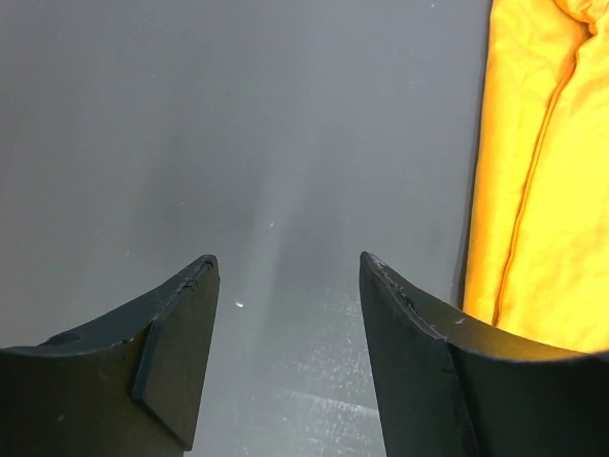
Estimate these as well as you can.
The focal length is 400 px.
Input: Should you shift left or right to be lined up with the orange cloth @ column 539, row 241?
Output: right
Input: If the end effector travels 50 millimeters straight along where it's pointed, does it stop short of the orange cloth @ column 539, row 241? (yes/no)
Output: Yes
